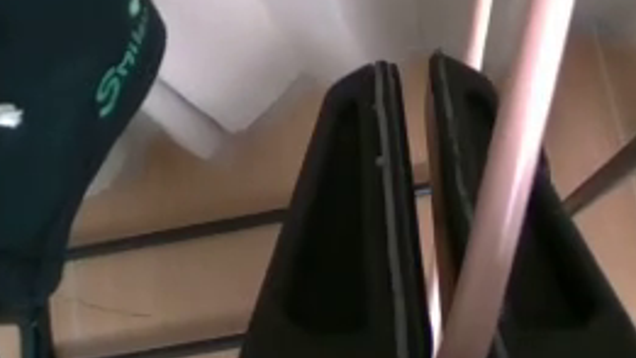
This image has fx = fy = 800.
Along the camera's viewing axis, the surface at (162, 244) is 120.6 centimetres out.
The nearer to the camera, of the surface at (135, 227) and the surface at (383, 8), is the surface at (383, 8).
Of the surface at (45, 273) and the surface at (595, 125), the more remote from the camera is the surface at (595, 125).
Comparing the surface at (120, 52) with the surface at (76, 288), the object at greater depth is the surface at (76, 288).
